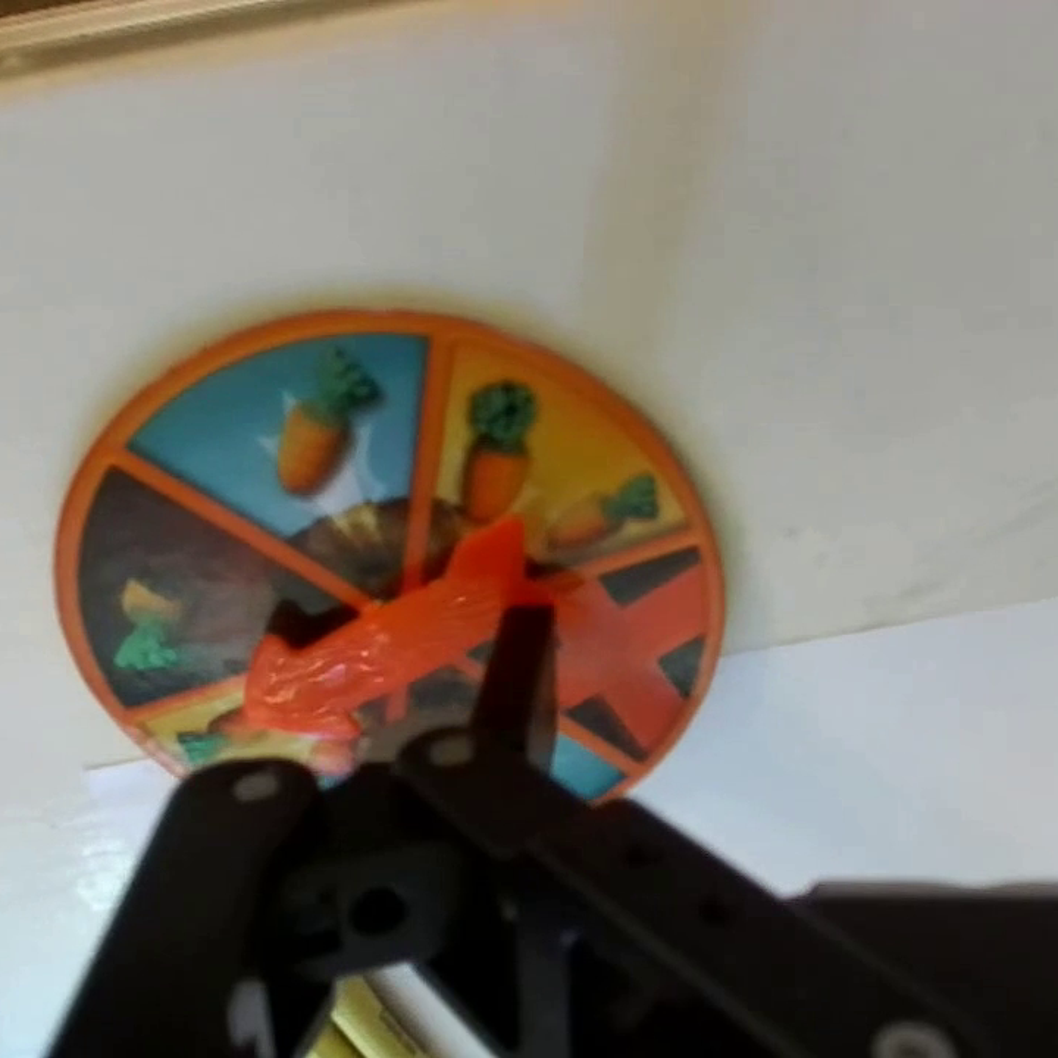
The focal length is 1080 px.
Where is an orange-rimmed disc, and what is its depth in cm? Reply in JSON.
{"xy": [294, 475], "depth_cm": 14.9}
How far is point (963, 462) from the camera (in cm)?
15.9
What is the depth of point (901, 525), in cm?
16.4
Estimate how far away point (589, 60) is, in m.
0.126
